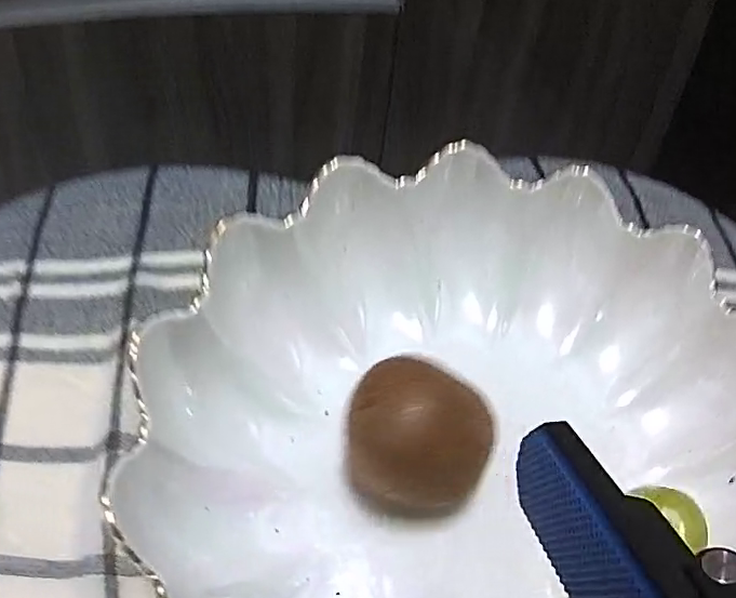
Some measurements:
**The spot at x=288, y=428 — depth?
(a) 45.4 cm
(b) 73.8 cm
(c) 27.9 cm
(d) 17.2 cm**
c

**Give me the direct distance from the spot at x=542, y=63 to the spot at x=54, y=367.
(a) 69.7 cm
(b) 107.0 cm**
a

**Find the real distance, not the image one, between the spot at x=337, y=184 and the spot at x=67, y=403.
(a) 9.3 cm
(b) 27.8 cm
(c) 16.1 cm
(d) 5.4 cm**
c

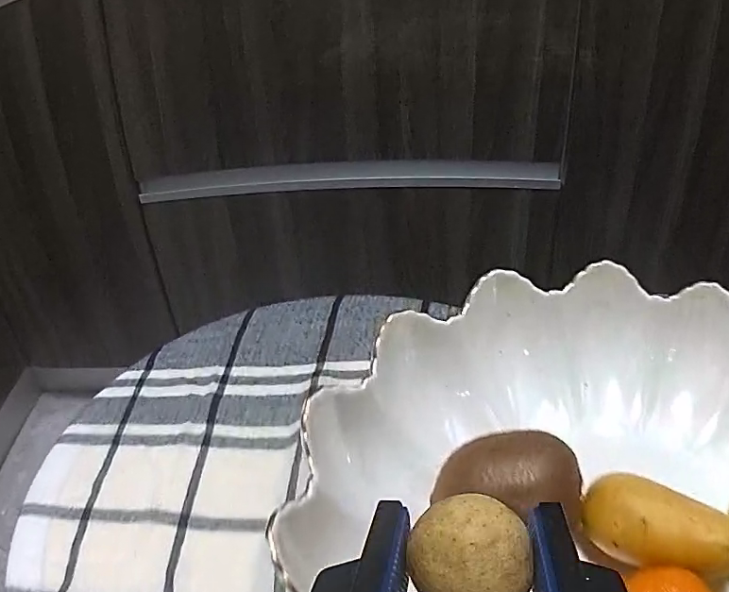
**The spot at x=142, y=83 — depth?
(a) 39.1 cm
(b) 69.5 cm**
b

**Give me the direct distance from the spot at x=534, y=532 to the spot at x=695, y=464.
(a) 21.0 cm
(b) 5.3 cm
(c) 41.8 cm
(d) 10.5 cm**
a

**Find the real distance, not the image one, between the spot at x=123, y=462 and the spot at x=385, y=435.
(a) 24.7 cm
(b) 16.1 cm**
b

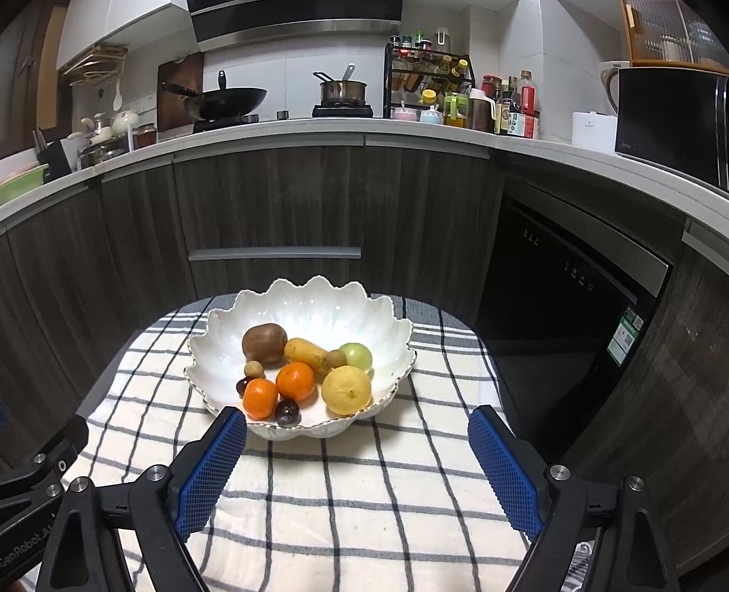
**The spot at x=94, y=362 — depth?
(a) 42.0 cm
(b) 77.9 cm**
b

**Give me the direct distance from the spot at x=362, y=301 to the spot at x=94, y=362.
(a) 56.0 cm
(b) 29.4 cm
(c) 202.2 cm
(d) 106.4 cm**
d

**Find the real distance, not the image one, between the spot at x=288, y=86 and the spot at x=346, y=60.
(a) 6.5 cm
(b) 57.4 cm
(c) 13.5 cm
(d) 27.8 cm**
d

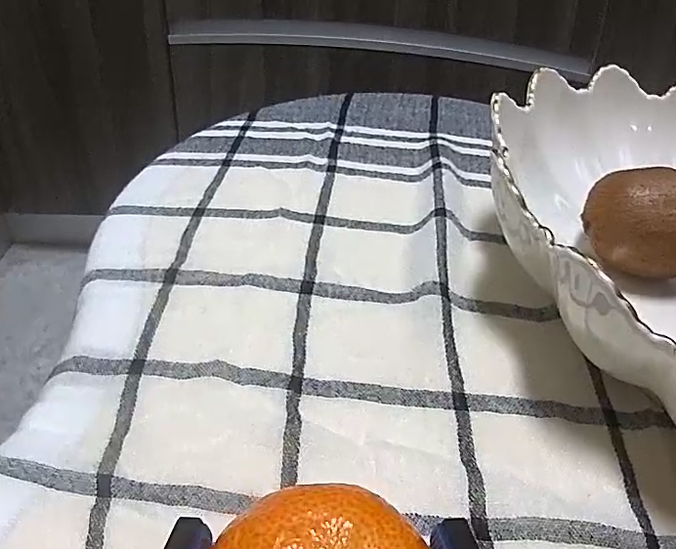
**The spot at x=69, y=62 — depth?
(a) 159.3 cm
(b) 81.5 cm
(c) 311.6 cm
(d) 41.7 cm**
b

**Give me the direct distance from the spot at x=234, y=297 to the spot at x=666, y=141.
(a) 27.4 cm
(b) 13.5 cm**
a

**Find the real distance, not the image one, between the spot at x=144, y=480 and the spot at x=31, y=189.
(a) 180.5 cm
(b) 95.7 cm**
b

